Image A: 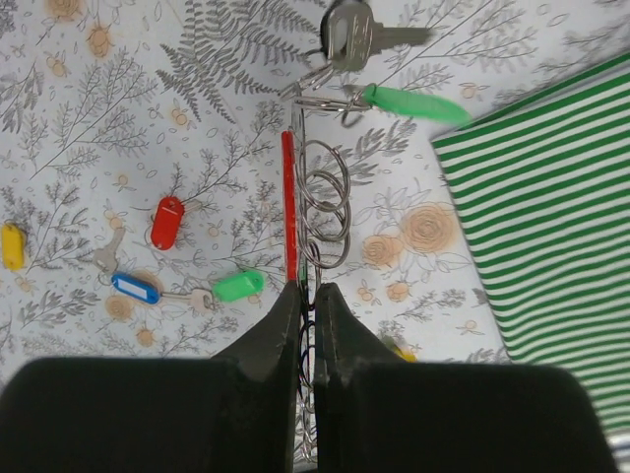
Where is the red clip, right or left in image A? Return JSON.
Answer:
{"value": "left"}
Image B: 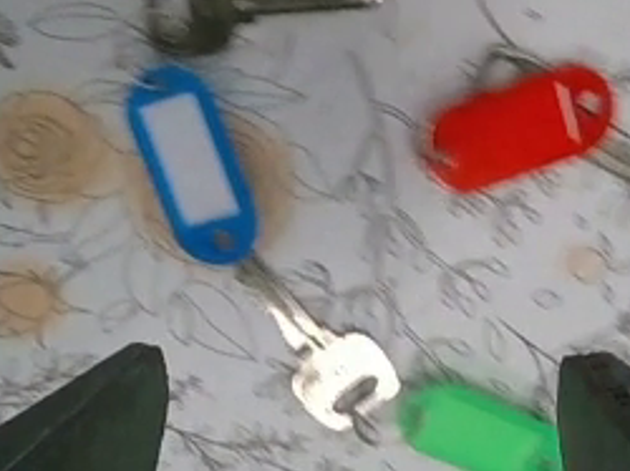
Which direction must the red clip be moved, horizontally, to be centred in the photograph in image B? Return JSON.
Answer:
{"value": "left"}
